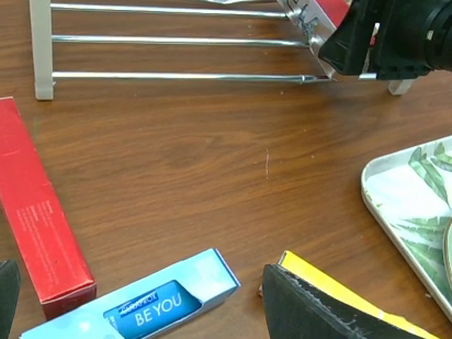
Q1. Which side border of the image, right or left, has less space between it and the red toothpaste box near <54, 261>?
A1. Left.

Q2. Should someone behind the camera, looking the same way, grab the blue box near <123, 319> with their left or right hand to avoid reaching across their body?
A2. Left.

